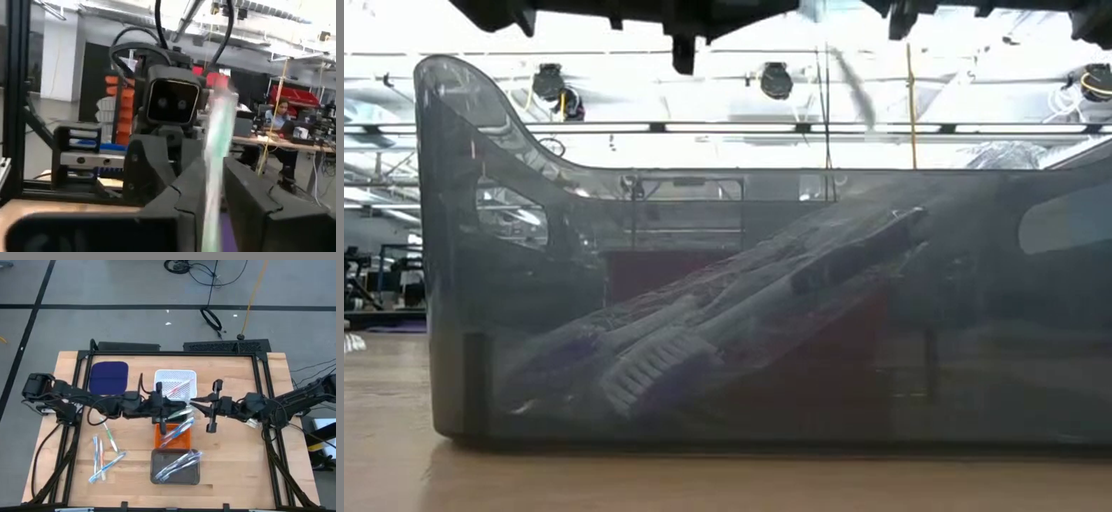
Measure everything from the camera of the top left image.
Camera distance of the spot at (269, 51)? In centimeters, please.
Approximately 486 cm

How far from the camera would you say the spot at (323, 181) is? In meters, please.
Approximately 2.75 m

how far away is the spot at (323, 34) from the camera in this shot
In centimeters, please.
Approximately 415 cm

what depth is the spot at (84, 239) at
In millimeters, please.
Approximately 37 mm

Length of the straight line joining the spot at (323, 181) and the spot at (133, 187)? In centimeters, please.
Approximately 336 cm

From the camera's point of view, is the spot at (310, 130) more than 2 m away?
Yes

